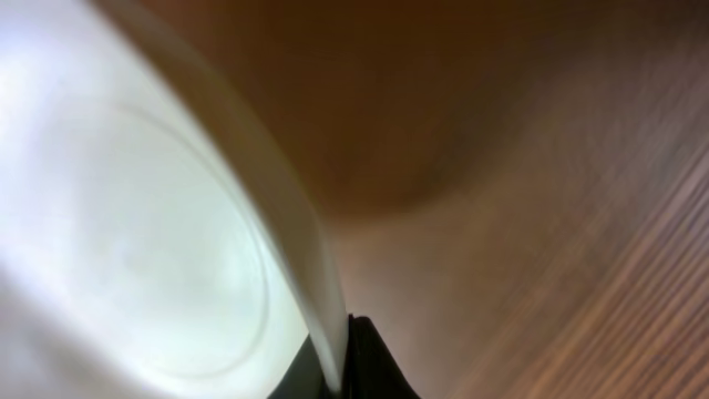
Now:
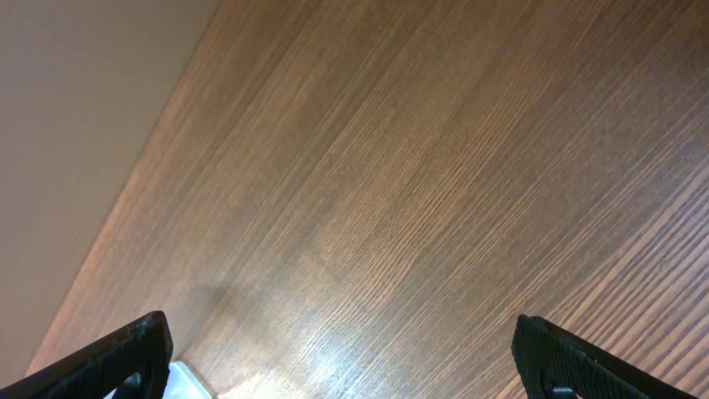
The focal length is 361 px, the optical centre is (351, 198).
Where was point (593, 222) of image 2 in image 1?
[519, 316]
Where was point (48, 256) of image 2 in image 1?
out of view
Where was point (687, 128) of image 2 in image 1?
[616, 191]
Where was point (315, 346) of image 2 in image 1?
out of view
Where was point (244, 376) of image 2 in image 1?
out of view
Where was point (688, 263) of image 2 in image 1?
[631, 359]
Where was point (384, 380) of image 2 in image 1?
out of view
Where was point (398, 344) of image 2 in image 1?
out of view
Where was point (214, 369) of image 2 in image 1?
out of view
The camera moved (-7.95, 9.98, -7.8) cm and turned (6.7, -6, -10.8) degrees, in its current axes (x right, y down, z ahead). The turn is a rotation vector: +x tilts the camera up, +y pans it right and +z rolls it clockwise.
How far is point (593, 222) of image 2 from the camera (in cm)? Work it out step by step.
Same point in image 1: (519, 316)
Lens distortion: small
Corrected for the turn = (519, 316) rotated by (-6.7, 6, 10.8) degrees = (545, 410)
Parallax in y = 410 - 222 = 188 px
Pixels from centre = 410 - 198 = 212 px
Depth = (focal length * move down - pixels from centre * move ahead) / parallax = (361 * 9.98 - 212 * (-7.8)) / 188 = (3602.78 - (-1653.6)) / 188 = 5256.38 / 188 = 28.0 cm
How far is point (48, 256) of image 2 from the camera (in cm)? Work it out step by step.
Same point in image 1: out of view, so can't triangulate
Depth: about 48.5 cm
